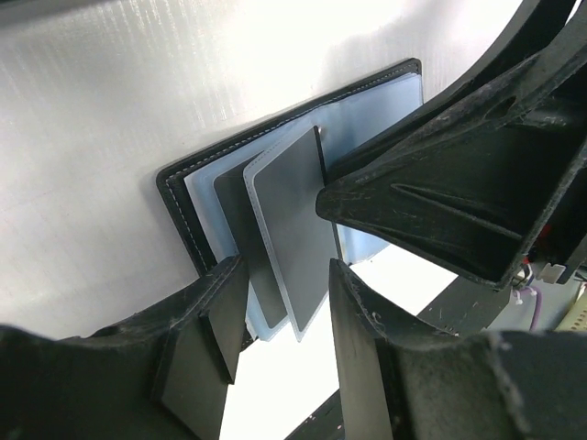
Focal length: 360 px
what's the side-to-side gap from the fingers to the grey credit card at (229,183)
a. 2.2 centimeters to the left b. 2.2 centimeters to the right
a
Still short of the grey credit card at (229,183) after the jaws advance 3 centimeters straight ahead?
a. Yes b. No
b
